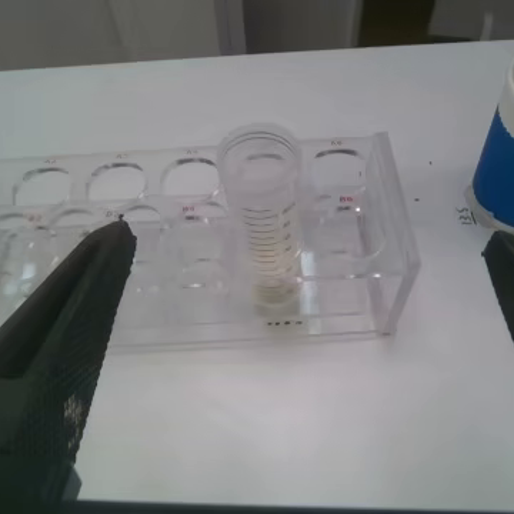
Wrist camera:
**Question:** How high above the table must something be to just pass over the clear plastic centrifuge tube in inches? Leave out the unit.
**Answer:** 4.7

